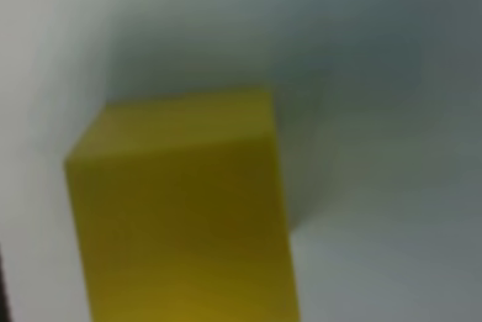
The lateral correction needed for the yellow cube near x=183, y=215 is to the left.
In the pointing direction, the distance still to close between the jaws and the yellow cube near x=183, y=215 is 22mm.
